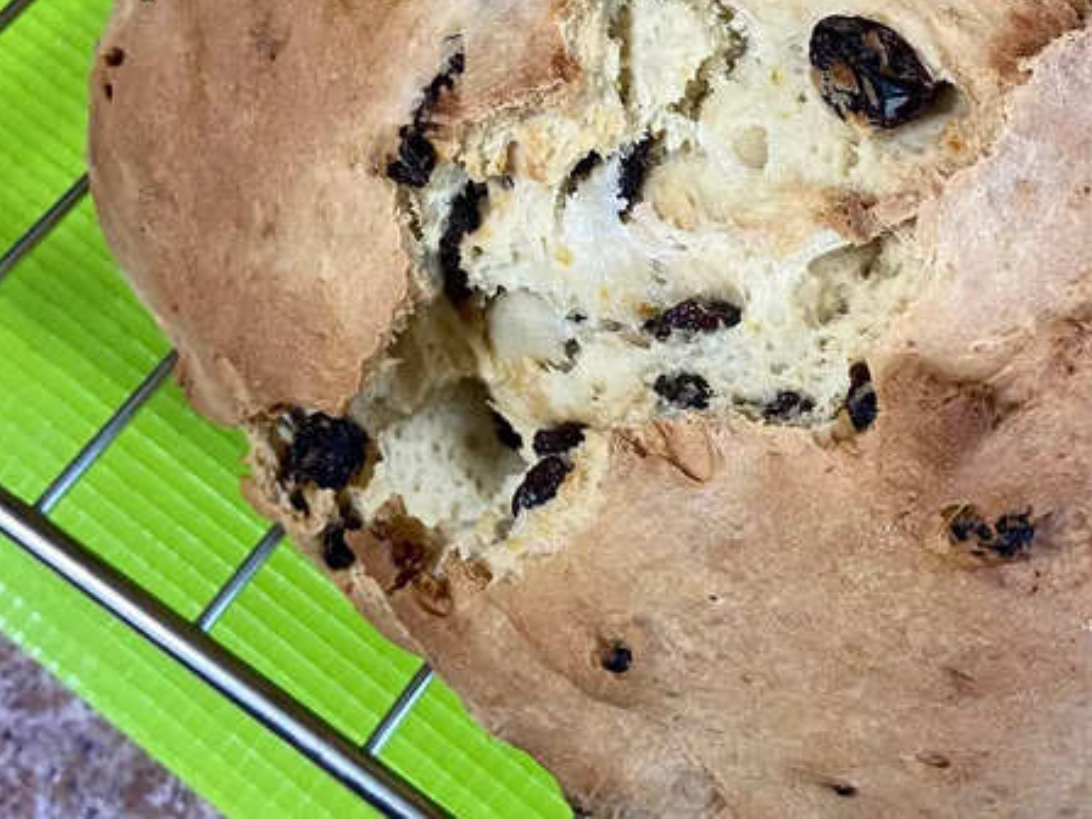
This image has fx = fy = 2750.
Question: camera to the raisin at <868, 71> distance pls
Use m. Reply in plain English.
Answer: Looking through the camera, the raisin at <868, 71> is about 0.356 m away.

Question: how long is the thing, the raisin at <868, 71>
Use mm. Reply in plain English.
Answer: Along its longest axis, the raisin at <868, 71> measures 18 mm.

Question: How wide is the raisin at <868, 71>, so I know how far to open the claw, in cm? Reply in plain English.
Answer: From the image, the width of the raisin at <868, 71> is estimated at 1.3 cm.

